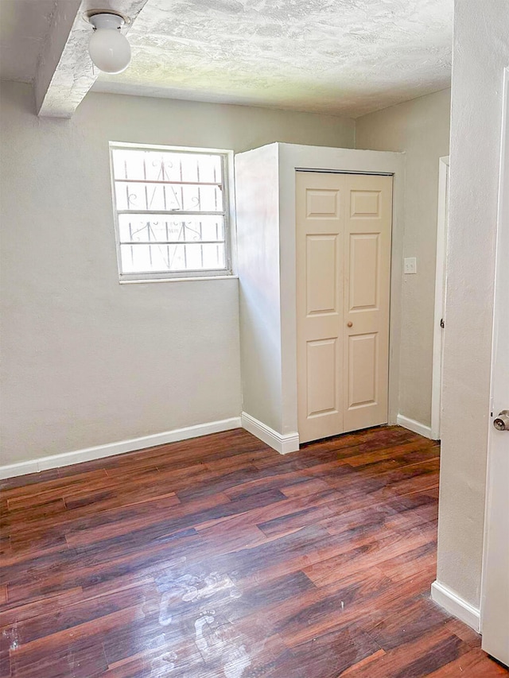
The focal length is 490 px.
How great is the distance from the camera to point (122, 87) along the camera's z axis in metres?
3.13

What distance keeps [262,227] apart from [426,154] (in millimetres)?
1287

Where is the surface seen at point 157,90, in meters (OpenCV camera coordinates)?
(-0.64, -1.65, 3.22)

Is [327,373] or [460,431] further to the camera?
[327,373]

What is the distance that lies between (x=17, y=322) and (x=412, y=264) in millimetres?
2814

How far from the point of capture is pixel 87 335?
11.0ft

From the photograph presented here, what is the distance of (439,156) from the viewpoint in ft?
11.0

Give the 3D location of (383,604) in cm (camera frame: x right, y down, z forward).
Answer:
(53, 110, 201)

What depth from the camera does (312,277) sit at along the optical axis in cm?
344

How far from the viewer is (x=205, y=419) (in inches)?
153

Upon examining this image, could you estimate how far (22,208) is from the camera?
3.04 metres

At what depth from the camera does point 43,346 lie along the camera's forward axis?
3205 mm

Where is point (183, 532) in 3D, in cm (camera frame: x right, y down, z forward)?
(-38, 103, 258)

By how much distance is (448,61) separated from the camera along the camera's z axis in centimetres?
281

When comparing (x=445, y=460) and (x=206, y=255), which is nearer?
(x=445, y=460)

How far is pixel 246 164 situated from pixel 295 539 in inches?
100

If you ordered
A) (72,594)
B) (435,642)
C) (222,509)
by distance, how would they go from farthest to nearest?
(222,509) → (72,594) → (435,642)

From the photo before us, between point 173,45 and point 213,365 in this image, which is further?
point 213,365

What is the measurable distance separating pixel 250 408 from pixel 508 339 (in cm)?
256

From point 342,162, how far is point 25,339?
2.45 metres

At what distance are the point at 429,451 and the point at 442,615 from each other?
63.2 inches

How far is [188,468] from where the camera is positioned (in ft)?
10.9

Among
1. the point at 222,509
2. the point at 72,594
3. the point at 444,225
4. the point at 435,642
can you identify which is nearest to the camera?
the point at 435,642
